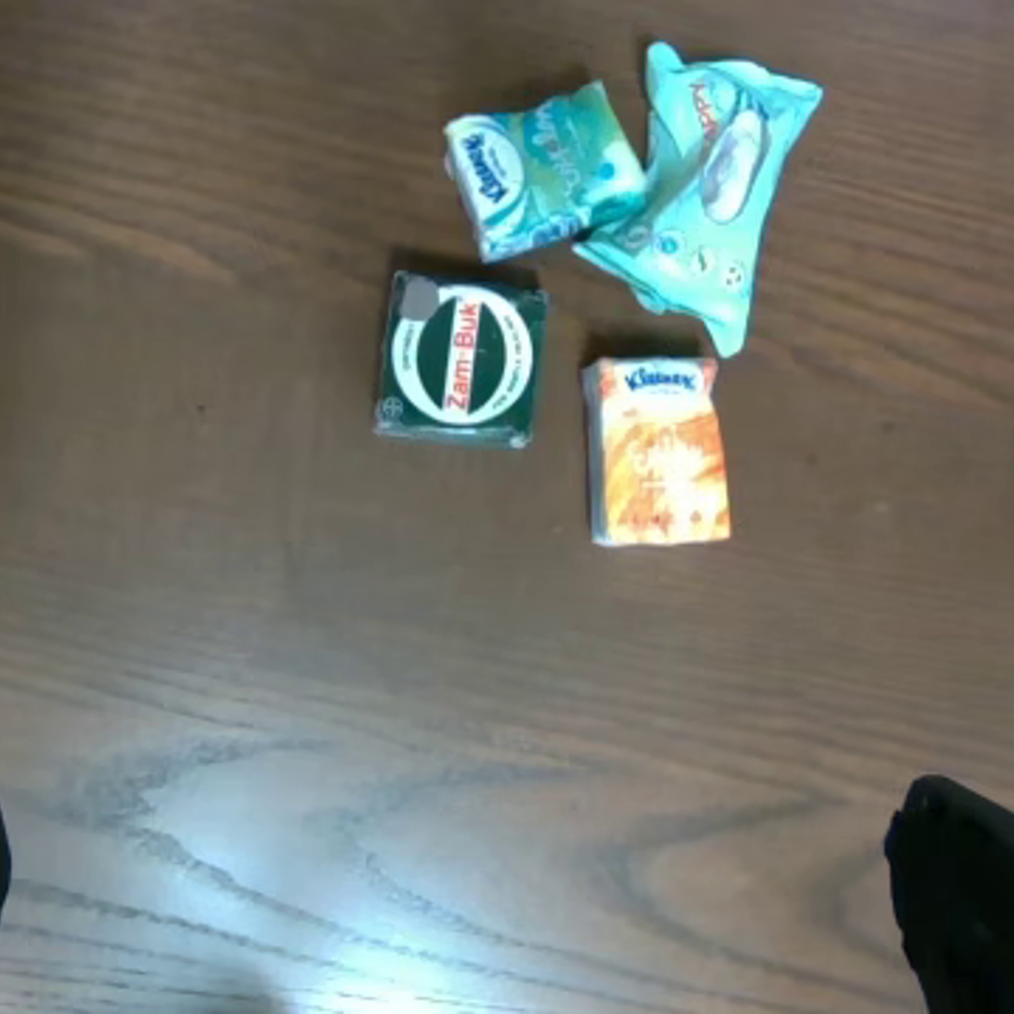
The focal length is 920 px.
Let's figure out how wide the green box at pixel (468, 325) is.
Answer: 6.0 cm.
